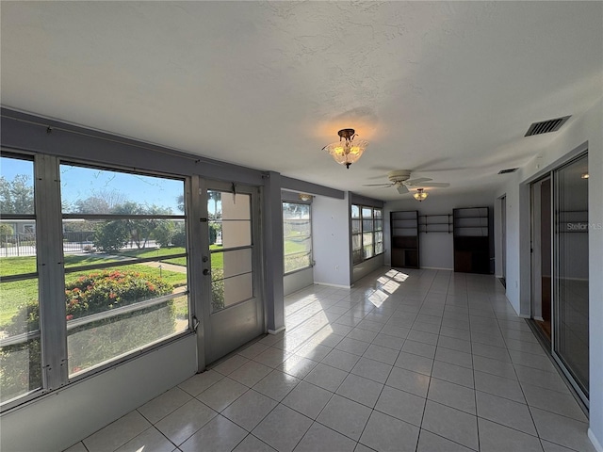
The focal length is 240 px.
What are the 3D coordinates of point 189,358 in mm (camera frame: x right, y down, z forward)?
(-1211, 1436, 2637)

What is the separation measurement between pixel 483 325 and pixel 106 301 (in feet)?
15.8

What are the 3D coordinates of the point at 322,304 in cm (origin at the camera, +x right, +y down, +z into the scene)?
(42, 157, 485)

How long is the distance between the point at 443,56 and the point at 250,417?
2.81 metres

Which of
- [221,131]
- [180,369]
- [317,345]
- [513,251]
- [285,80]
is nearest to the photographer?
[285,80]

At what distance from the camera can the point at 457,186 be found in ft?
18.6

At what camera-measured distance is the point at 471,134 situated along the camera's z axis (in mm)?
2205

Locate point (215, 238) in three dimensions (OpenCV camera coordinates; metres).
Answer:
(-1.07, 0.16, 3.02)

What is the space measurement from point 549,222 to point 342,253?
3.69 meters

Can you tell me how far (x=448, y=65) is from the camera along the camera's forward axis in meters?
1.21

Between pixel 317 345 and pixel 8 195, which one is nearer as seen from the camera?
pixel 8 195

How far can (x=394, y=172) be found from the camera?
12.0ft

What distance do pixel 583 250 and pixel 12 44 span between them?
387cm

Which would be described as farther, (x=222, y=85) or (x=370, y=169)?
(x=370, y=169)

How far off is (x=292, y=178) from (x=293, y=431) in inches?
132

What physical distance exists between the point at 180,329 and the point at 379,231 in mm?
7217

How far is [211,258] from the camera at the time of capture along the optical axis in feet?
9.72

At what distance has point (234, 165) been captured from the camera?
3146 mm

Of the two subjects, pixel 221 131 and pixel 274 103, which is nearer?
pixel 274 103

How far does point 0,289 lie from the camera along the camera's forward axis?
1612 millimetres

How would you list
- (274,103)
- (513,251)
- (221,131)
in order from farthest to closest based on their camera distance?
(513,251)
(221,131)
(274,103)

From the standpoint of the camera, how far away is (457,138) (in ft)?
7.64

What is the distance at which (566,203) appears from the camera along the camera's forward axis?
2402mm
